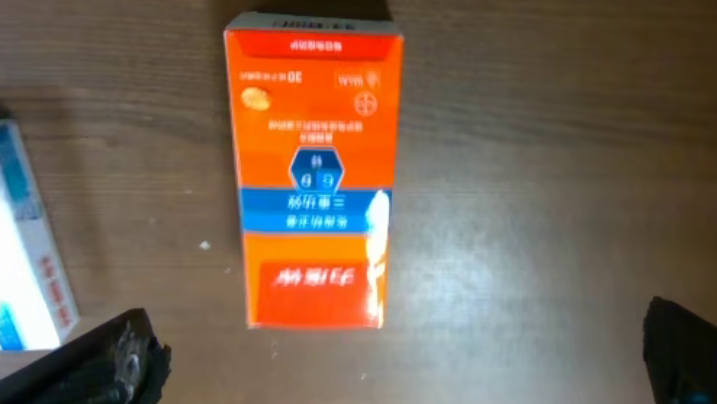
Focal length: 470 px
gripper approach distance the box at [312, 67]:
10.9 centimetres.
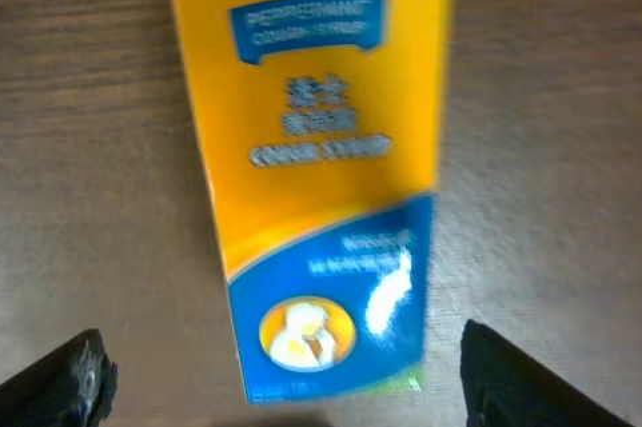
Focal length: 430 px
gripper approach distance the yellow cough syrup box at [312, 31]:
2.3 centimetres.
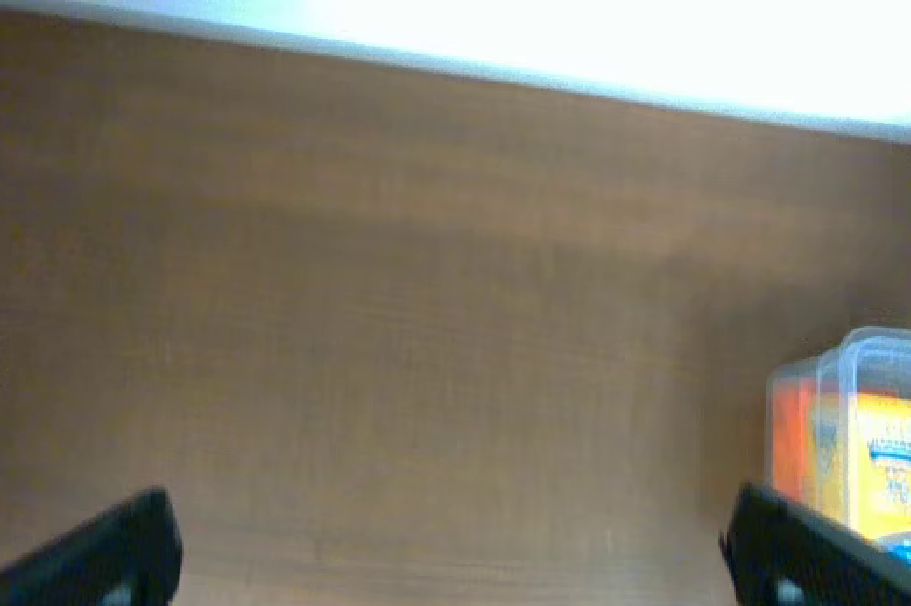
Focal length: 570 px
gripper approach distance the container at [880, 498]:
18.4 centimetres.
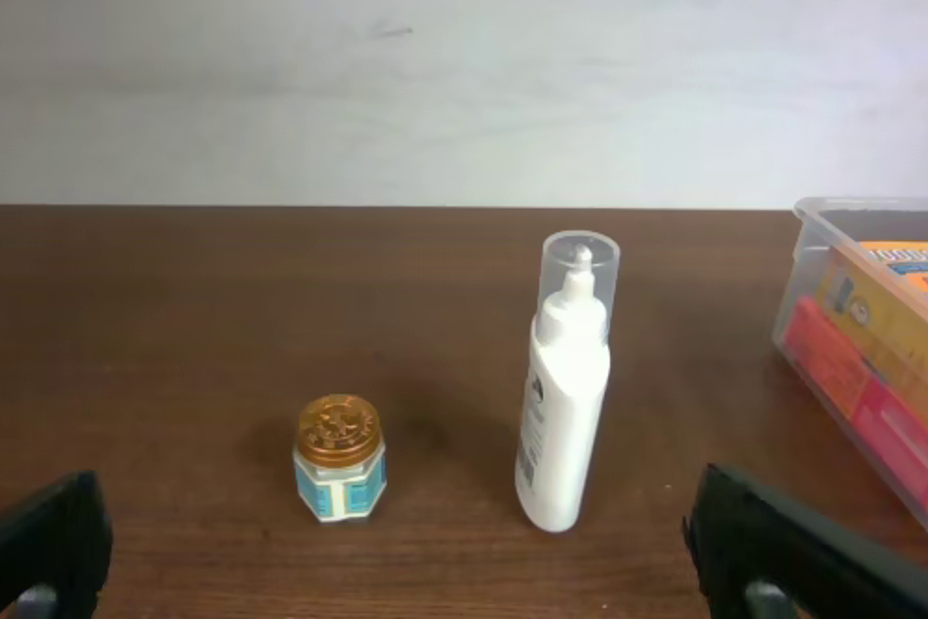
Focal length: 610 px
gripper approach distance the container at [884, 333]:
20.1 centimetres.
